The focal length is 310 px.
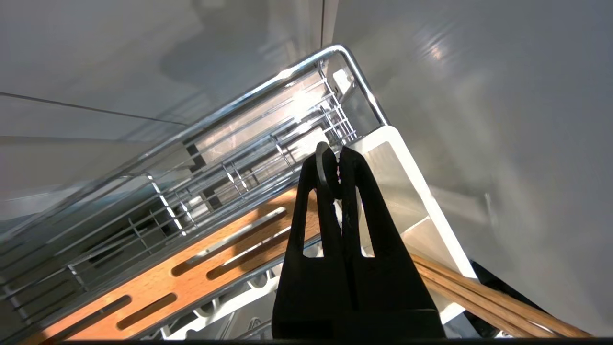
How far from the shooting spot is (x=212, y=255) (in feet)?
0.900

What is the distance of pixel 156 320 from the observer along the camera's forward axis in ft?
0.941

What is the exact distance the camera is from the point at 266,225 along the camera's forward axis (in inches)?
10.41

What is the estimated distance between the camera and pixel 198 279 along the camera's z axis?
0.276m

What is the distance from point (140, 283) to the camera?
0.925 ft

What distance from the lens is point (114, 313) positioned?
0.290m

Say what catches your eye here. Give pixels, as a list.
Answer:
- slim silver fork (322,165)
